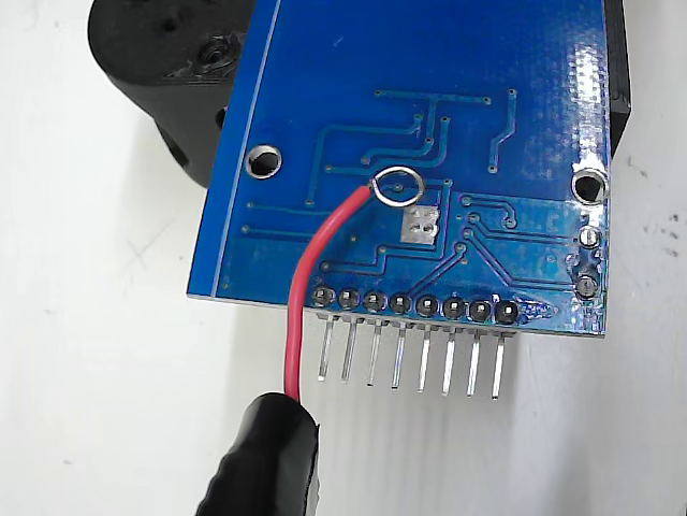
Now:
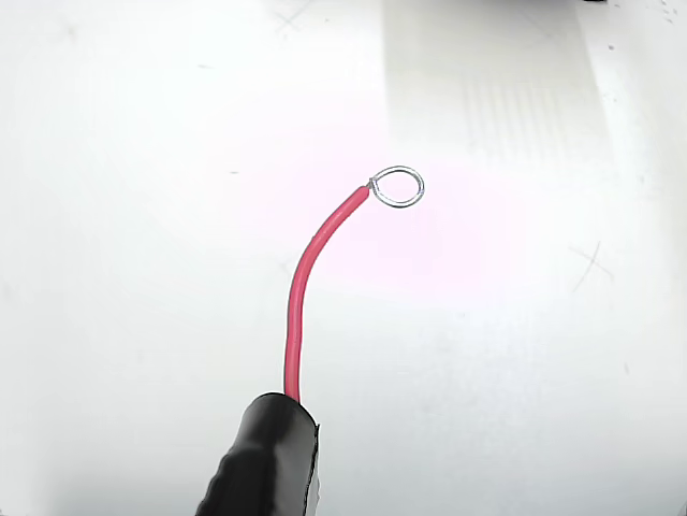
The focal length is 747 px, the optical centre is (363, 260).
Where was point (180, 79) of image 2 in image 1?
[27, 325]
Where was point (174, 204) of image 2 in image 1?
[17, 487]
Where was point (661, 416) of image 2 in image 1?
out of view
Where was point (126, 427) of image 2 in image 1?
out of view
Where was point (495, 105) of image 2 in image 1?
[363, 422]
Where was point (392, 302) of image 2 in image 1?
out of view
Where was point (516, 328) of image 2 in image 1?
out of view
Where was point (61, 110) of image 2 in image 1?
out of view
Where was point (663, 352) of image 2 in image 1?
out of view
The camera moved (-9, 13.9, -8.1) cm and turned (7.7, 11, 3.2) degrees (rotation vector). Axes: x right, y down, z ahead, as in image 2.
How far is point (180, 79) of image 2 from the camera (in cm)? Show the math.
In image 1: (27, 325)
Lens distortion: too large to triangulate
Depth by eye: about 29.4 cm
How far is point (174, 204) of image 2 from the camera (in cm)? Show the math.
In image 1: (17, 487)
Lens distortion: too large to triangulate
Depth by eye: about 26.8 cm
